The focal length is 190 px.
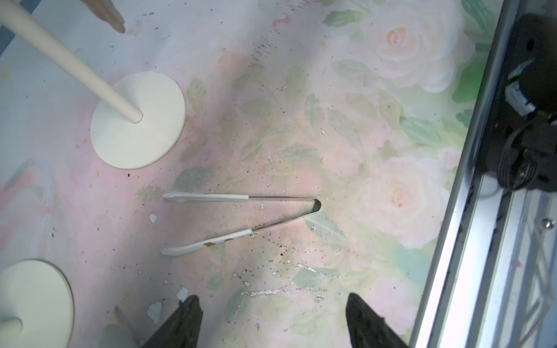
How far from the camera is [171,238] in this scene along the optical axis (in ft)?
0.748

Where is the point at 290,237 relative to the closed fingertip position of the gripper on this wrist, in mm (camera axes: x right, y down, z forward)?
(20, 3, 120)

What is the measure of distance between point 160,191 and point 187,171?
40mm

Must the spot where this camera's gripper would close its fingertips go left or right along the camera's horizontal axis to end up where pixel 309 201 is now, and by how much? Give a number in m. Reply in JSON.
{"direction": "right", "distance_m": 0.042}

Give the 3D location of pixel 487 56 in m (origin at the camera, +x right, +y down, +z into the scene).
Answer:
(0.266, -0.151, 0.241)

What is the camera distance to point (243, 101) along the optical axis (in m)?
0.258

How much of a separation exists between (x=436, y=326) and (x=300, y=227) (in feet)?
0.511

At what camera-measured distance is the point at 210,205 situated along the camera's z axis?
0.232 metres

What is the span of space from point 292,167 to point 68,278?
0.963 feet

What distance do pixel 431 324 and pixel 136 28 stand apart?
0.525 meters

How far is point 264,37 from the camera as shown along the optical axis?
0.277 m

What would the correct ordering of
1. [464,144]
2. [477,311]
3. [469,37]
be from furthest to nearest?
[469,37] > [464,144] > [477,311]

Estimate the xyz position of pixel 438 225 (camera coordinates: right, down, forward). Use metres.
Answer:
(0.176, 0.039, 0.206)

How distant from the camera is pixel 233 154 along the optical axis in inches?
9.57

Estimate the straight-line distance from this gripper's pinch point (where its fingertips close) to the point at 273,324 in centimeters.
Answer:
13.3

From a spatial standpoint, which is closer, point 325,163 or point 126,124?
point 325,163

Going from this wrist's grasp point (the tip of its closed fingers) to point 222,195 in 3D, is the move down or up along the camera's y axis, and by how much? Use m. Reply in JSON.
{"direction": "up", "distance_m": 0.040}

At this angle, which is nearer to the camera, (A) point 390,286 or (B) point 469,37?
(A) point 390,286

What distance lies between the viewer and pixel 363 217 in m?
0.214

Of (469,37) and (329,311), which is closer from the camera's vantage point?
(329,311)

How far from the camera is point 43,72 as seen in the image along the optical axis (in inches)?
11.91

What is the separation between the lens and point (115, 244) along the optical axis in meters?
0.233

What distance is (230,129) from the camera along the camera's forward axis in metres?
0.251

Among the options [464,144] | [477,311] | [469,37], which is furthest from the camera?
[469,37]

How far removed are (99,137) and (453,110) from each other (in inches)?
17.70

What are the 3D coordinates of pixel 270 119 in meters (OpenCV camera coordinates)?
(-0.003, -0.080, 0.249)

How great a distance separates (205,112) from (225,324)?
238mm
